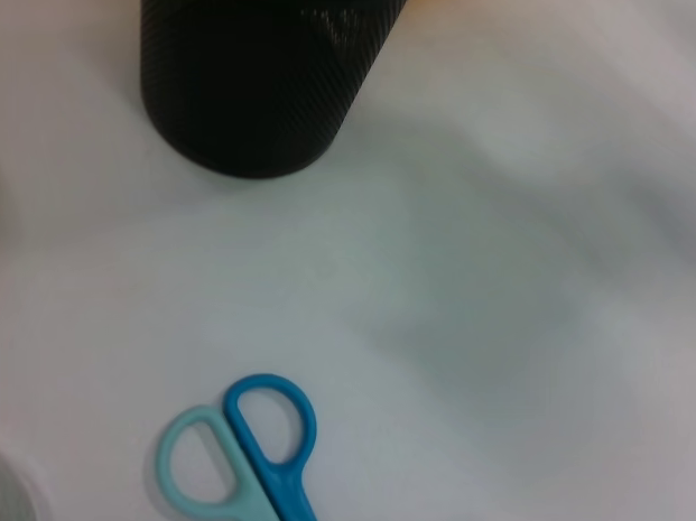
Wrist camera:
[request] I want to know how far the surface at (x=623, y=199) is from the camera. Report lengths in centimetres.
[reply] About 30.2 cm.
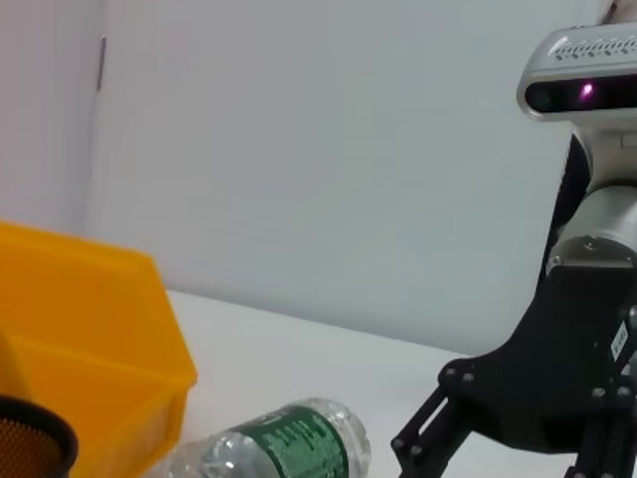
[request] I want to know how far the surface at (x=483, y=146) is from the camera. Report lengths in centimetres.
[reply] About 80.7 cm.
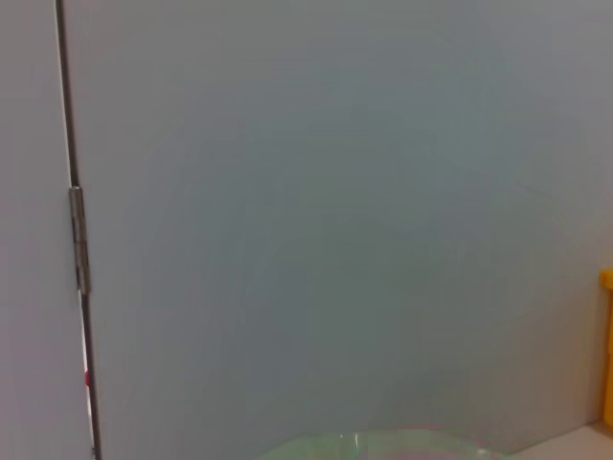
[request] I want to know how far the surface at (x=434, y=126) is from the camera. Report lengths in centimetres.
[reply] About 31.5 cm.
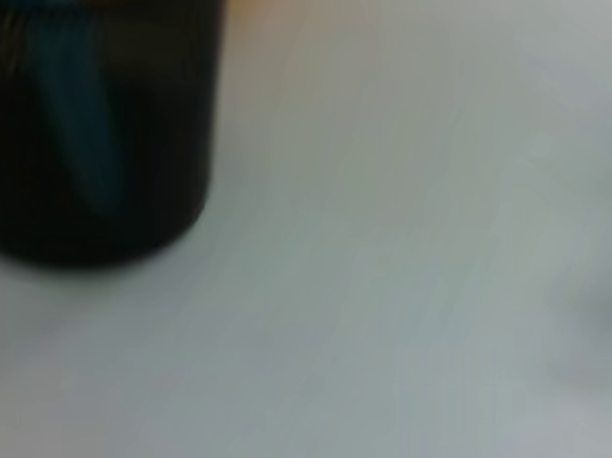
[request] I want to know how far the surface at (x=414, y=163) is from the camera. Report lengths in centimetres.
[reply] About 39.2 cm.
